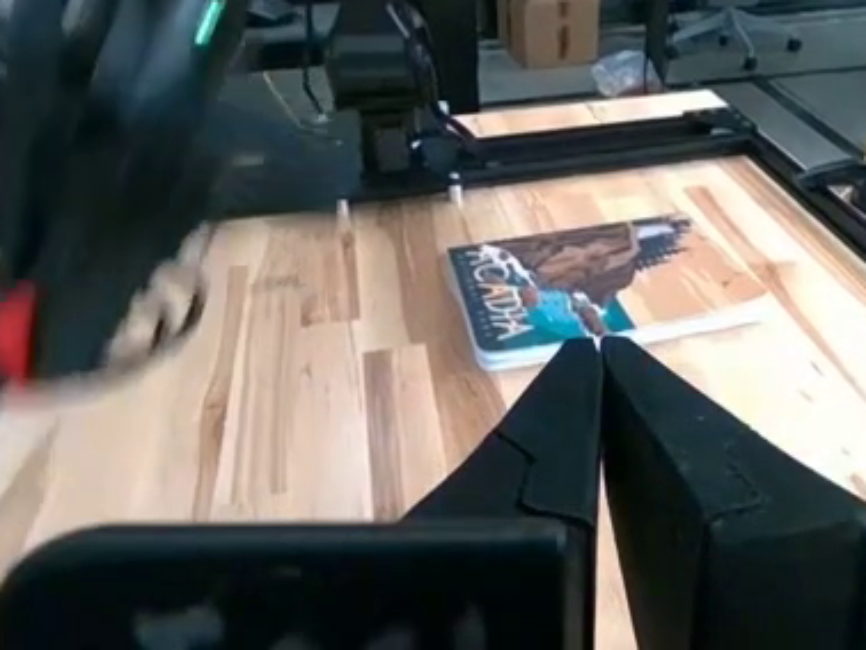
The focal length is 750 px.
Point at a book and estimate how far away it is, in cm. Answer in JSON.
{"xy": [635, 280], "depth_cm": 57.4}
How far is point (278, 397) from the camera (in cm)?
48.1
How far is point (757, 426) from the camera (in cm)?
45.6
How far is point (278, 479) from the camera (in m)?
0.43
